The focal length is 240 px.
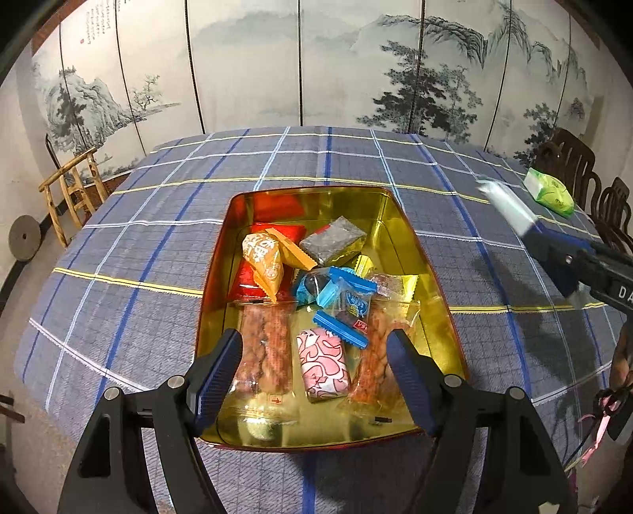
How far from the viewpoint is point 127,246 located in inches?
10.64

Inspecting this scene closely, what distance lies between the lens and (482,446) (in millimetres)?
124

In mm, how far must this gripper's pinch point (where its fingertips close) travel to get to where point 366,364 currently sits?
58

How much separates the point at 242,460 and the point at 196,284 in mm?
174

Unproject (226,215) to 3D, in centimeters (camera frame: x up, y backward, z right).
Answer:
(5.2, -22.2, -8.6)

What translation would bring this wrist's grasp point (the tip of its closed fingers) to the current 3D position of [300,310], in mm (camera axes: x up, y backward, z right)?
(-2, -81, -13)

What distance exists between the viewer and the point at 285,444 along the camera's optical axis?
140 millimetres

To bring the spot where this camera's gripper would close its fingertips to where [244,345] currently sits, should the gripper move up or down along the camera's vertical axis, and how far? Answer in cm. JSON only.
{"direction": "down", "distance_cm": 2.3}

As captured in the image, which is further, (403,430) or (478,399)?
(403,430)

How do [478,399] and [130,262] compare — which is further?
[130,262]

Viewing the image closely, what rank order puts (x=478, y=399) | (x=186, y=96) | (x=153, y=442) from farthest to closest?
(x=186, y=96) > (x=153, y=442) > (x=478, y=399)

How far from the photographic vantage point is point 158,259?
0.253 m

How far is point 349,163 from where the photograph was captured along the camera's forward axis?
397 mm

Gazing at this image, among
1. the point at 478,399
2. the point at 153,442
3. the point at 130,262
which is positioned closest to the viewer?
the point at 478,399

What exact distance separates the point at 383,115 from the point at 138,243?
3.456 ft

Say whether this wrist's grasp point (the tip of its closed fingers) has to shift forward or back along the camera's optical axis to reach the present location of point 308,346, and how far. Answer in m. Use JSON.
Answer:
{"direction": "forward", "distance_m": 0.036}

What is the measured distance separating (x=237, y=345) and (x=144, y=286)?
0.666 feet

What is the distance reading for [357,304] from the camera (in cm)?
16.8

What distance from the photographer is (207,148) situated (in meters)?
0.470

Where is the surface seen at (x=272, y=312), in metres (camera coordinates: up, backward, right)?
(-0.035, -0.191, -0.034)

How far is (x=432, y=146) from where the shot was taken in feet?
1.587

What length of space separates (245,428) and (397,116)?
1170mm

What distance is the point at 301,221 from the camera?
0.935 feet

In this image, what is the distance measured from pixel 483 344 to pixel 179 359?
0.281 metres

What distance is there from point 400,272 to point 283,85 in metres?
1.016

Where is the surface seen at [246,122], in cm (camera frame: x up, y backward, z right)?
(68.8, -96.6, -32.3)

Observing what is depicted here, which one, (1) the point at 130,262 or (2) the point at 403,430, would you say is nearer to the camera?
(2) the point at 403,430
